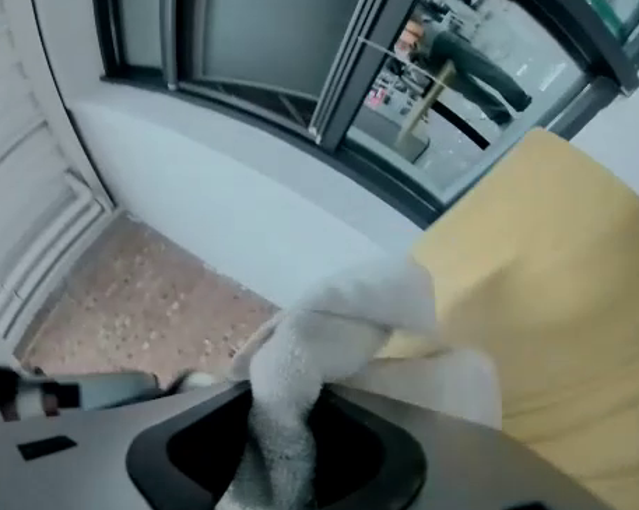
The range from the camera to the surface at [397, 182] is 36.3 inches.
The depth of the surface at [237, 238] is 42.7 inches.
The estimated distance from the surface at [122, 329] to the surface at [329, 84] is 73.4 inches.
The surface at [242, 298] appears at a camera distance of 60.5 inches.
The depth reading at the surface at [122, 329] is 41.2 inches.
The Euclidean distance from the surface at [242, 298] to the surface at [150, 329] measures 29.2 inches.
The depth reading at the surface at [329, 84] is 25.2 inches.
